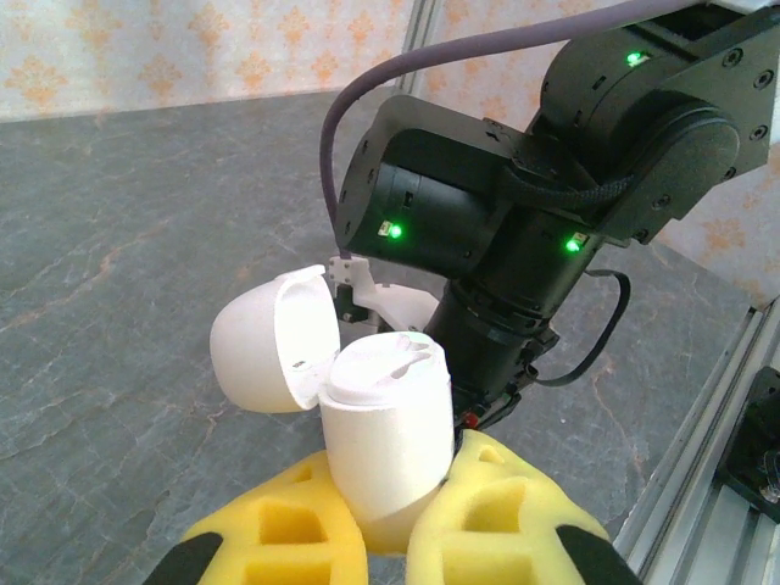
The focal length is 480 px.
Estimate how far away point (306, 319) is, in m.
0.096
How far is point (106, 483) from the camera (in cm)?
28.0
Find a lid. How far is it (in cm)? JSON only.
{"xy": [274, 338], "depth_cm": 6.7}
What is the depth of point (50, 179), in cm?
47.4
